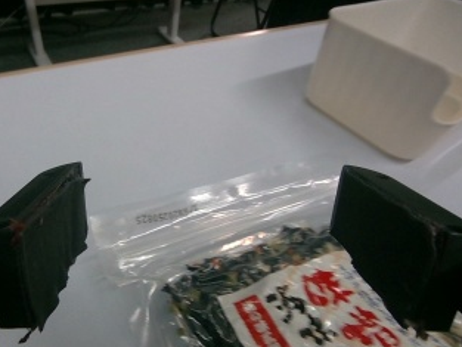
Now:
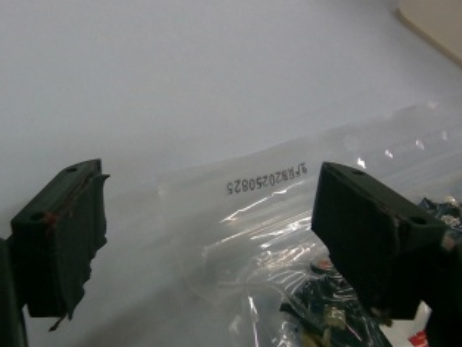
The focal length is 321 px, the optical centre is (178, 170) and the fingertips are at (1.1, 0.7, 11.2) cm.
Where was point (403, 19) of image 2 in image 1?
[312, 104]
